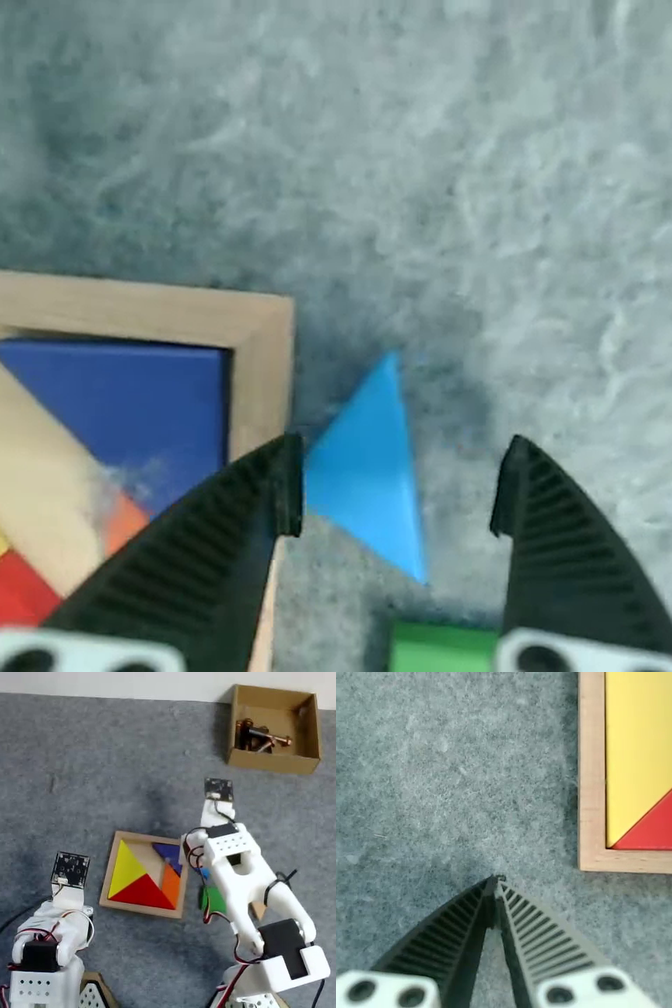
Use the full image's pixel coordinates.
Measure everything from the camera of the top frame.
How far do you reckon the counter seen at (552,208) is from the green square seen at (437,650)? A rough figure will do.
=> about 91 mm
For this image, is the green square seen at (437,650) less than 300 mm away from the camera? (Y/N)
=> Y
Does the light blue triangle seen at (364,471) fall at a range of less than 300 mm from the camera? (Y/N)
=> Y
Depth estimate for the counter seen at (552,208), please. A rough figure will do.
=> about 119 mm
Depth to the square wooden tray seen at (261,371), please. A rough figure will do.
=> about 124 mm
